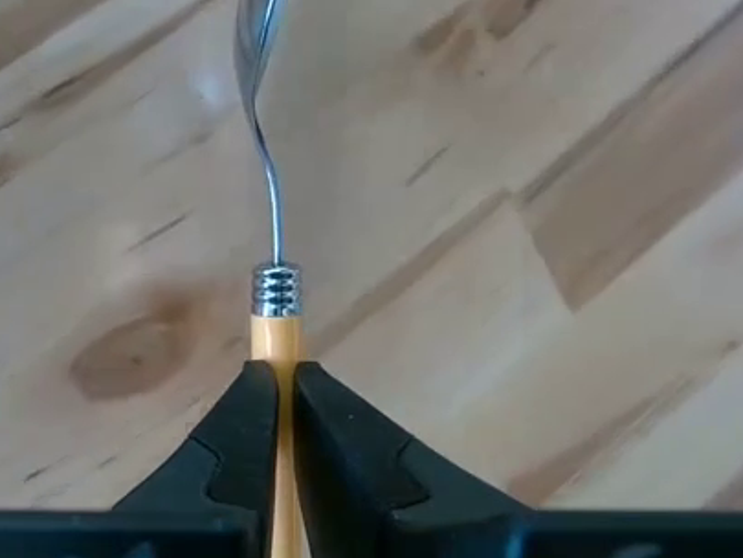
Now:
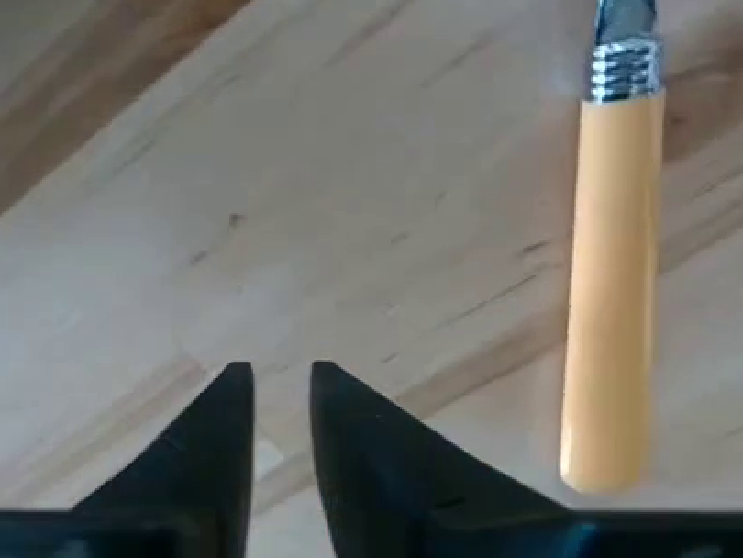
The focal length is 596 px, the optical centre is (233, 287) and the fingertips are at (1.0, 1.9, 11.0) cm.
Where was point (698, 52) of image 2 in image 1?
[135, 308]
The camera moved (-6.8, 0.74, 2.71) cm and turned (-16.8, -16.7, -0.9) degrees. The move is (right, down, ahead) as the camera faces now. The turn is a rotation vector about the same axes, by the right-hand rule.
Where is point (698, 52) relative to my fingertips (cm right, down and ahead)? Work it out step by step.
Same point in image 1: (135, 308)
Lens distortion: small
With the camera's turn undone = (135, 308) rotated by (16.8, 16.7, 0.9) degrees = (312, 129)
Disparity in x = 312 − 698 = -386 px
Pixels from centre = 312 − 233 = 79 px
Depth = (focal length × move right − pixels from centre × move ahead) ÷ disparity = (596 × (-6.8) − 79 × 2.71) ÷ (-386) = (-4052.8 − 214.09) ÷ (-386) = -4266.89 ÷ (-386) = 11.1 cm
Right of the camera = (x − centre x) × depth ÷ focal length = (698 − 233) × 11.1 ÷ 596 = 8.7 cm
Down from the camera = (y − centre y) × depth ÷ focal length = (52 − 287) × 11.1 ÷ 596 = -4.4 cm
From the fingertips = (right, down, depth) − fingertips = (8.7, -4.4, 11.1) − (1.0, 1.9, 11.0) = (7.7, -6.3, 0.1) cm
Would closing now pinch that exact spot? no
